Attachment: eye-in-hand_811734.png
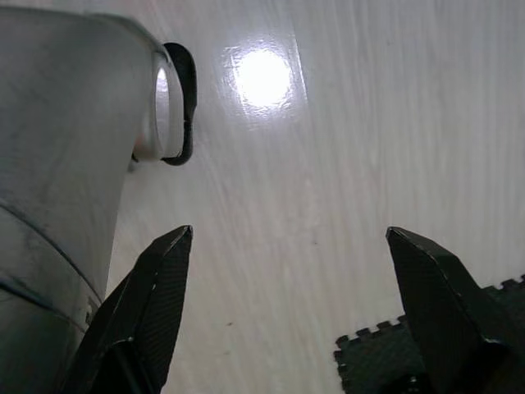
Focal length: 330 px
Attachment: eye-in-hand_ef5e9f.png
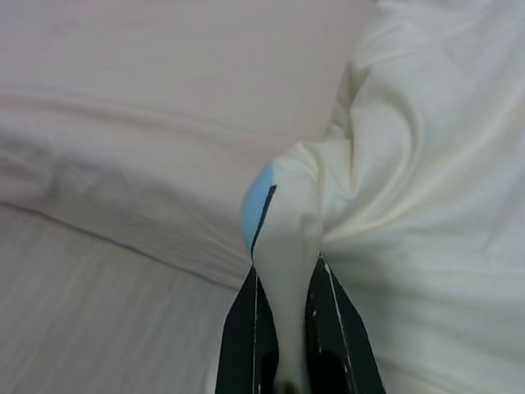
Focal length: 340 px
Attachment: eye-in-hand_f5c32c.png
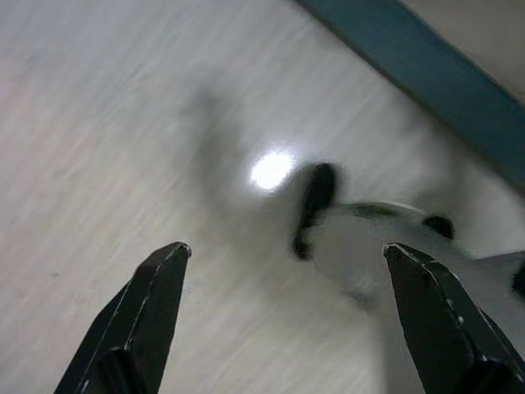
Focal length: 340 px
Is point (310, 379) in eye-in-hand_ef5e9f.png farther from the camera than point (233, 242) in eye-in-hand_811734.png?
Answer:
No
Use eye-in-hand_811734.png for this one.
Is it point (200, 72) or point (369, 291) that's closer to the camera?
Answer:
Point (200, 72)
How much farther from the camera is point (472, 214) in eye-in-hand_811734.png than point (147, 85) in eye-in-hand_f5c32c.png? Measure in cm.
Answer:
9.2 cm
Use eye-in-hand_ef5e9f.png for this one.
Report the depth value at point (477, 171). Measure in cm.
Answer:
Around 11.6 cm
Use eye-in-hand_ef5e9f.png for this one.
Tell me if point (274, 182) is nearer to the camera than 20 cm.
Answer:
Yes
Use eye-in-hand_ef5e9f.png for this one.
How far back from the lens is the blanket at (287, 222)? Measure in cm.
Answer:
Around 7.9 cm
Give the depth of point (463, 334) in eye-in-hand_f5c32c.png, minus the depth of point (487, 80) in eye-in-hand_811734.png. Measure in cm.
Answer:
-53.3 cm
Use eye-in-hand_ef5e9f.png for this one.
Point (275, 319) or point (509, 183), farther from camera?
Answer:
Point (509, 183)
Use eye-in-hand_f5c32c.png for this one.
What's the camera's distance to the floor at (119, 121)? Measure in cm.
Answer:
Around 58.4 cm
